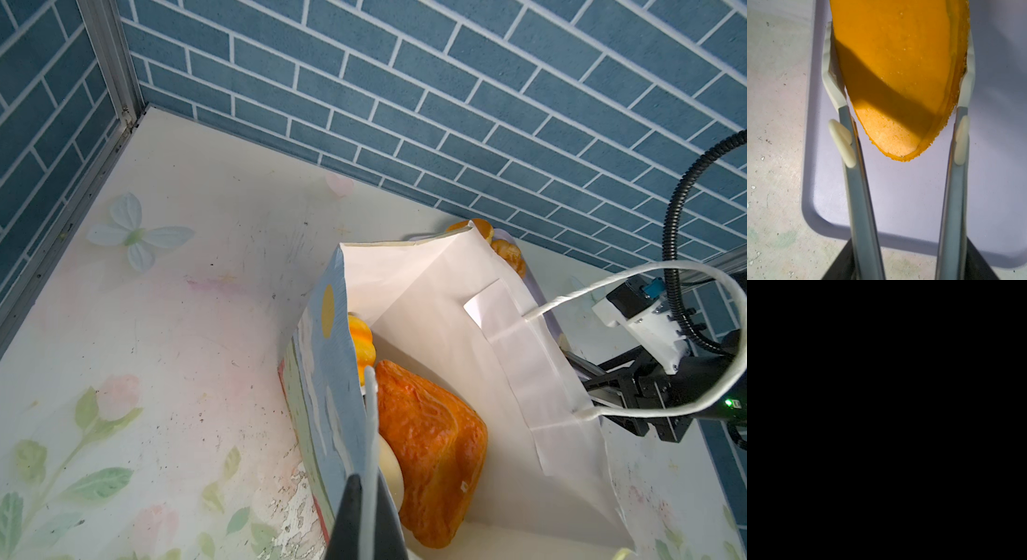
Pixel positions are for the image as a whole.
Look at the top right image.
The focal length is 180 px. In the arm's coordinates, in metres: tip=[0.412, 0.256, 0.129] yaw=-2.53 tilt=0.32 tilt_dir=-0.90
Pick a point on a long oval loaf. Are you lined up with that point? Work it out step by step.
Long oval loaf: pixel (895, 52)
Spot straight below the gripper: (905, 172)
Gap right in the image ≈ -0.006 m
Gap up in the image ≈ 0.093 m
Image right, in the arm's axes = (cos(yaw), sin(yaw)) = (cos(-2.53), sin(-2.53)) = (-0.819, -0.574)
Image up, in the arm's axes = (-sin(yaw), cos(yaw)) = (0.574, -0.819)
Move = gap right × image right + gap up × image up = -0.006 × (-0.819, -0.574) + 0.093 × (0.574, -0.819) = (0.058, -0.073) m
New position = tip + move = (0.412, 0.256) + (0.058, -0.073) = (0.470, 0.183) m
Length of the move = √(0.058² + (-0.073)²) = 0.093 m
Lined up (within 0.02 m)? 0.093 ≥ 0.02, so no
